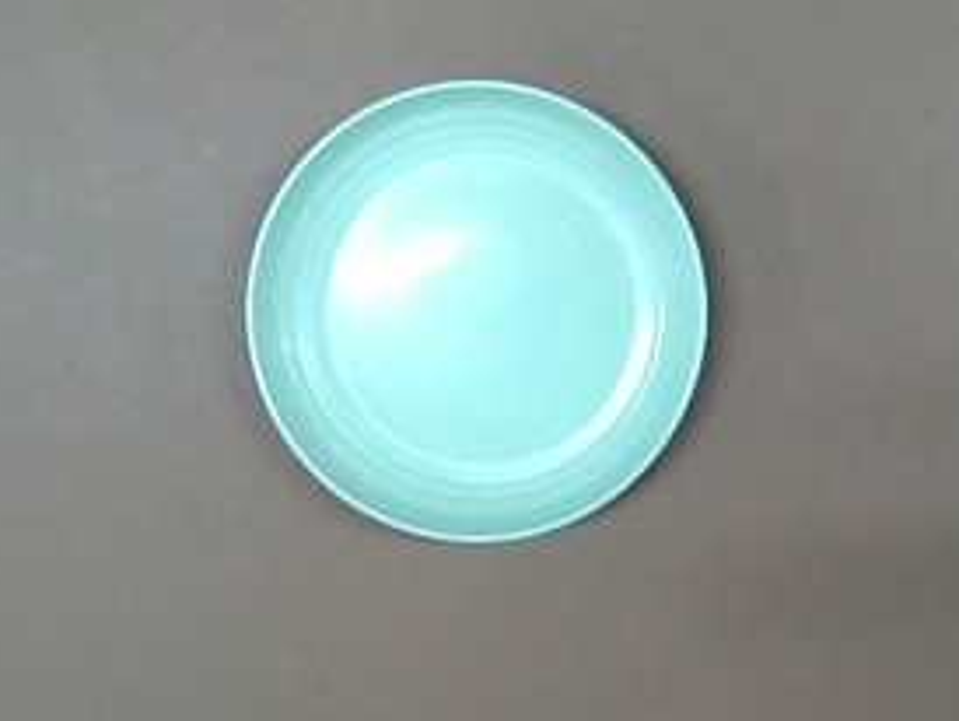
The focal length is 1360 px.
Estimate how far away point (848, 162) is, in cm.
60.3
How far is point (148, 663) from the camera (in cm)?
63.0
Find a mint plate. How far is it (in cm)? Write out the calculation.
Location: (477, 309)
Opposite edges: (246, 311), (708, 311)
Span in pixels = 708 - 246 = 462 px
Actual span ≈ 20.1 cm
Depth = focal length · actual span / span in pixels = 1360 · 20.1 / 462 = 59.2 cm
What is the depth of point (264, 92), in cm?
60.7
